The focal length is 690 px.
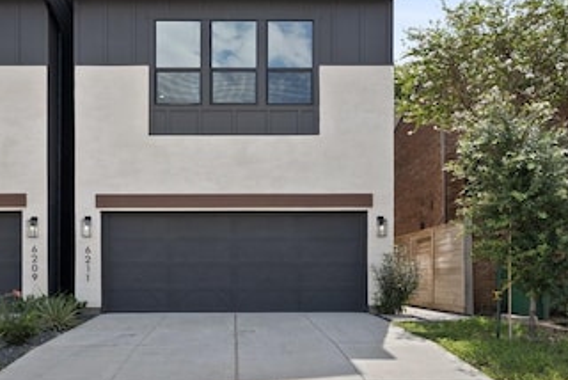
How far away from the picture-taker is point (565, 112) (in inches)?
671

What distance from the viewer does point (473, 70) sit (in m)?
17.0

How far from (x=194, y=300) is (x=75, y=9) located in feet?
21.0

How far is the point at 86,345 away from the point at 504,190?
6591 mm

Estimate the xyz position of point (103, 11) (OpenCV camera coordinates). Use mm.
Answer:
(-3681, -3646, 13689)

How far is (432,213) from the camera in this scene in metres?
20.2

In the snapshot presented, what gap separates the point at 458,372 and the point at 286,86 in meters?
7.11

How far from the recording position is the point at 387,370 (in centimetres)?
893

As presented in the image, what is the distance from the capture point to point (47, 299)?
12.7 m

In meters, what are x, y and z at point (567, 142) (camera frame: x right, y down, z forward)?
(4.54, -0.78, 11.55)

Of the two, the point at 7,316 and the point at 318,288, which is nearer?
the point at 7,316

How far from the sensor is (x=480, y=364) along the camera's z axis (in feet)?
30.0

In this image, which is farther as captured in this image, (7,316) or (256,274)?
(256,274)

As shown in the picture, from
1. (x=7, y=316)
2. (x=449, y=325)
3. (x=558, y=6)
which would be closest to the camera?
(x=7, y=316)

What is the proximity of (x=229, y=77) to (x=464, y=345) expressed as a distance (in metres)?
6.89

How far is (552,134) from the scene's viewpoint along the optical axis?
10.6 meters

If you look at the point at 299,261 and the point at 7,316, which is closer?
the point at 7,316

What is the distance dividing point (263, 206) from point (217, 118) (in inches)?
79.5

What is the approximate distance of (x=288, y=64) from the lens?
46.3 ft

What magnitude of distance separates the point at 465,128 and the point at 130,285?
23.7 ft

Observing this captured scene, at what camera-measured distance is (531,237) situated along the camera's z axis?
10.5 m

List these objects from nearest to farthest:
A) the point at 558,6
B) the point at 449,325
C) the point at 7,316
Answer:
1. the point at 7,316
2. the point at 449,325
3. the point at 558,6

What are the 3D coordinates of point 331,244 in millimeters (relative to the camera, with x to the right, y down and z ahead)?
(940, 1088, 14360)
